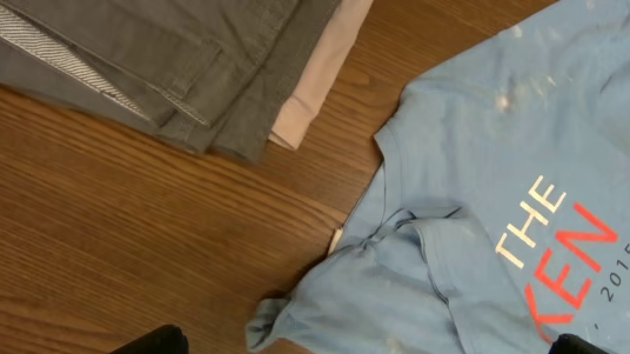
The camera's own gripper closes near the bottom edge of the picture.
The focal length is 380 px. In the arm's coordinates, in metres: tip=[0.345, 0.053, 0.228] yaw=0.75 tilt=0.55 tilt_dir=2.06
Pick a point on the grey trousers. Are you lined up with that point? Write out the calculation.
Grey trousers: pixel (179, 66)
Where the gripper would land: (326, 272)
Gap right in the picture ≈ -0.102 m
Gap up in the picture ≈ 0.139 m
Picture right, in the arm's axes = (cos(yaw), sin(yaw)) = (cos(0.75), sin(0.75)) = (0.732, 0.682)
Picture up, in the arm's axes = (-sin(yaw), cos(yaw)) = (-0.682, 0.732)
Move = gap right × picture right + gap up × picture up = -0.102 × (0.732, 0.682) + 0.139 × (-0.682, 0.732) = (-0.169, 0.032) m
Target = tip + move = (0.345, 0.053) + (-0.169, 0.032) = (0.176, 0.085) m
Length of the move = √((-0.169)² + 0.032²) = 0.172 m
Lined up (within 0.02 m)? 0.172 ≥ 0.02, so no
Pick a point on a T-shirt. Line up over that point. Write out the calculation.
T-shirt: pixel (537, 228)
Where the gripper would land: (326, 272)
Gap right in the picture ≈ 0.197 m
Gap up in the picture ≈ 0.040 m
Picture right, in the arm's axes = (cos(yaw), sin(yaw)) = (cos(0.75), sin(0.75)) = (0.732, 0.682)
Picture up, in the arm's axes = (-sin(yaw), cos(yaw)) = (-0.682, 0.732)
Move = gap right × picture right + gap up × picture up = 0.197 × (0.732, 0.682) + 0.040 × (-0.682, 0.732) = (0.117, 0.164) m
Target = tip + move = (0.345, 0.053) + (0.117, 0.164) = (0.462, 0.217) m
Length of the move = √(0.117² + 0.164²) = 0.201 m
Lined up already (within 0.02 m)? 0.201 ≥ 0.02, so no
